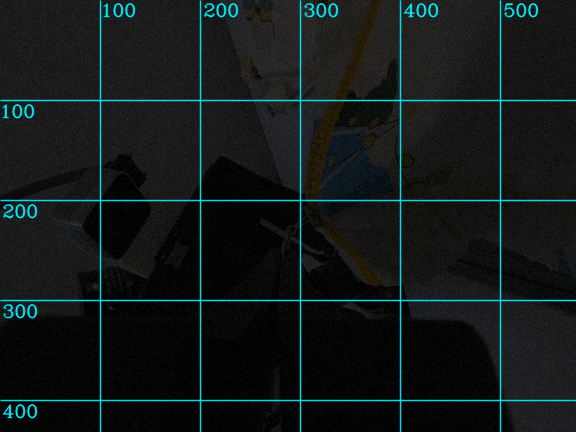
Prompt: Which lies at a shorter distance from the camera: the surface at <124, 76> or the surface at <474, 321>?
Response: the surface at <474, 321>

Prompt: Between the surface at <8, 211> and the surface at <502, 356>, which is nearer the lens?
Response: the surface at <502, 356>

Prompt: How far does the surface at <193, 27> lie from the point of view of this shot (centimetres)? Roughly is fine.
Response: 66 cm

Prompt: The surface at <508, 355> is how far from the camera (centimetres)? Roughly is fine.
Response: 29 cm

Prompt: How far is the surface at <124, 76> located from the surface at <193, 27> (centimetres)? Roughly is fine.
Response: 16 cm

